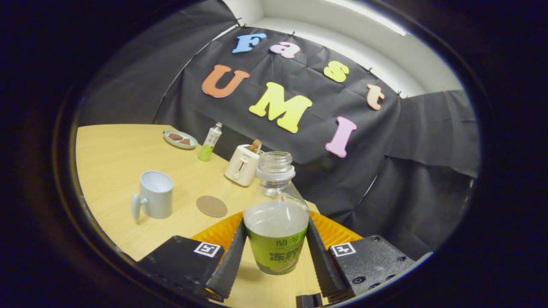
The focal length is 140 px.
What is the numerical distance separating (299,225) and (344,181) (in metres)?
0.894

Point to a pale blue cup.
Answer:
(156, 194)

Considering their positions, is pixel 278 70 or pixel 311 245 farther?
pixel 278 70

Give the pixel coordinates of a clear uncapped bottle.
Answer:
(276, 240)

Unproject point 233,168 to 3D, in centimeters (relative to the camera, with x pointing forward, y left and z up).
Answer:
(53.3, 17.9, -5.4)

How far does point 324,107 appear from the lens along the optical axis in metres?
0.832

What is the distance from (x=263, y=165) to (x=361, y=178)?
99.7cm

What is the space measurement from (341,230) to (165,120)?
1.156m

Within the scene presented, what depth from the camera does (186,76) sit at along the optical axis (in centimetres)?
69.5

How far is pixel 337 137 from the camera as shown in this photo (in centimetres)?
84.2

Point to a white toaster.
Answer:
(242, 164)

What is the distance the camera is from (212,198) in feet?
1.271

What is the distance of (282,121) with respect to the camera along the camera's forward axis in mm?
817

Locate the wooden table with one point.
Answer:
(111, 154)

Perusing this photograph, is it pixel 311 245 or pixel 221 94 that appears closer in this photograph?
pixel 311 245

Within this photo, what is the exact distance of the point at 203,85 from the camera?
0.731m

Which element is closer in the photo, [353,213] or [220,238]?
[220,238]

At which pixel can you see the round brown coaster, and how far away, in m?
(211, 206), 0.347 m

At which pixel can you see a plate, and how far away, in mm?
(180, 139), 623 mm

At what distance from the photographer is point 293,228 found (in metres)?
0.096

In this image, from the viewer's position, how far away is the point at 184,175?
0.406 meters

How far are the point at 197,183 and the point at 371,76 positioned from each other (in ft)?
5.156

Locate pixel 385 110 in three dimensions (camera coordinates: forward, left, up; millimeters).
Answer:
(836, -913, 454)
